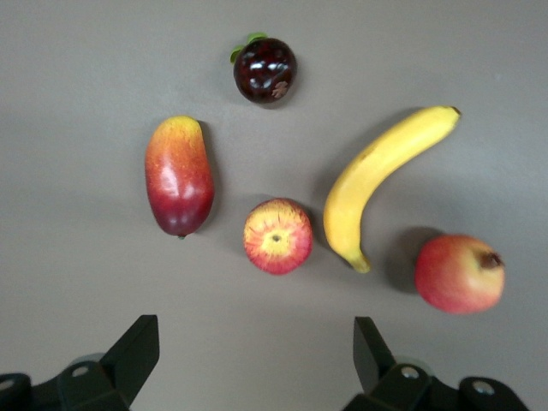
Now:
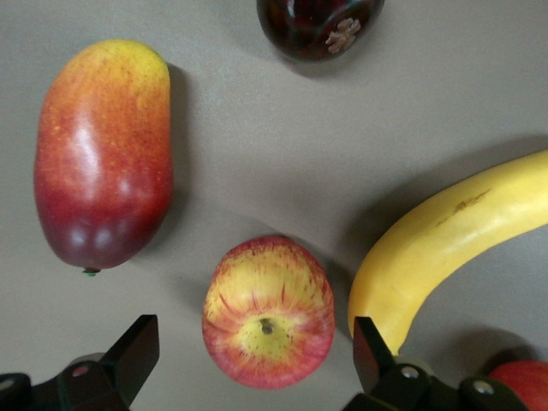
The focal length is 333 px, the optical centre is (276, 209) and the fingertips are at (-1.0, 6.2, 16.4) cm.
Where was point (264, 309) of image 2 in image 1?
[271, 228]
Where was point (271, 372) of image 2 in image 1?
[283, 261]
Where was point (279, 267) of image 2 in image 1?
[275, 207]
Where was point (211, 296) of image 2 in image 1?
[245, 230]
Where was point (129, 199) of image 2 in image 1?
[195, 193]
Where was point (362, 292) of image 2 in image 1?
[326, 217]
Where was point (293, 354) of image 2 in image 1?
[292, 249]
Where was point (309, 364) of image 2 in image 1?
[301, 253]
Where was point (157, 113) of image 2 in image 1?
[199, 147]
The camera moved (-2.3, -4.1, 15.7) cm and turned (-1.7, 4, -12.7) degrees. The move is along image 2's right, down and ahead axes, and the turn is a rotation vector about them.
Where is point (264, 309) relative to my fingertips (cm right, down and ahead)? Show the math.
In image 1: (271, 228)
Lens distortion: small
With the camera's turn undone = (271, 228) rotated by (1.7, -4, 12.7) degrees = (245, 214)
Disparity in y = 214 − 309 = -95 px
Pixels from centre = 214 − 209 = 5 px
Depth = (focal length × move down − pixels from centre × move ahead) / disparity = (333 × (-4.1) − 5 × 15.7) / (-95) = (-1365.3 − 78.5) / (-95) = -1443.8 / (-95) = 15.2 cm
Right of the camera = (x − centre x) × depth / focal length = (264 − 276) × 15.2 / 333 = -0.5 cm
Down from the camera = (y − centre y) × depth / focal length = (309 − 209) × 15.2 / 333 = 4.6 cm
From the fingertips = (right, down, depth) − fingertips = (-0.5, 4.6, 15.2) − (-1.0, 6.2, 16.4) = (0.5, -1.6, -1.2) cm
Between the fingers? maybe
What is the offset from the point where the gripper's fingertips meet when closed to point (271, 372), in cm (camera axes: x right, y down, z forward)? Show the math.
In image 1: (283, 261)
Lens distortion: small
With the camera's turn undone = (283, 261) rotated by (1.7, -4, 12.7) degrees = (249, 249)
Disparity in y = 249 − 372 = -123 px
Pixels from centre = 249 − 209 = 40 px
Depth = (focal length × move down − pixels from centre × move ahead) / disparity = (333 × (-4.1) − 40 × 15.7) / (-123) = (-1365.3 − 628) / (-123) = -1993.3 / (-123) = 16.2 cm
Right of the camera = (x − centre x) × depth / focal length = (271 − 276) × 16.2 / 333 = -0.2 cm
Down from the camera = (y − centre y) × depth / focal length = (372 − 209) × 16.2 / 333 = 7.9 cm
From the fingertips = (right, down, depth) − fingertips = (-0.2, 7.9, 16.2) − (-1.0, 6.2, 16.4) = (0.8, 1.7, -0.2) cm
Between the fingers? no
